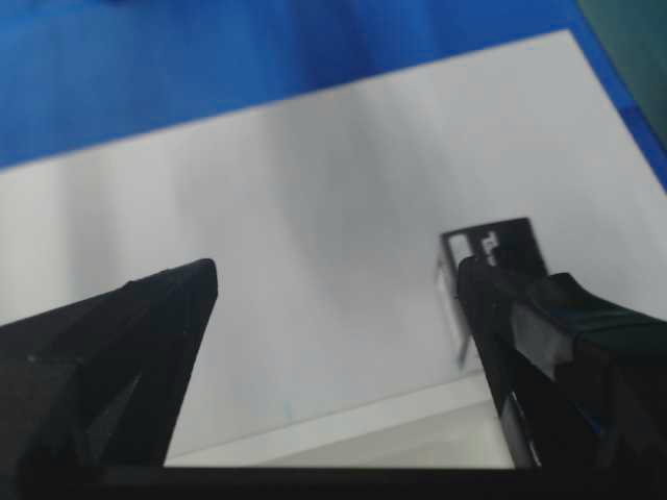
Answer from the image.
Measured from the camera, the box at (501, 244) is 13 inches away.
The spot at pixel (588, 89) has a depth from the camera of 17 inches.
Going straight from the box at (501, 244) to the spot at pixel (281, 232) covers 5 inches.
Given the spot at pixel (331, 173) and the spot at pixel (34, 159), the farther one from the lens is the spot at pixel (34, 159).
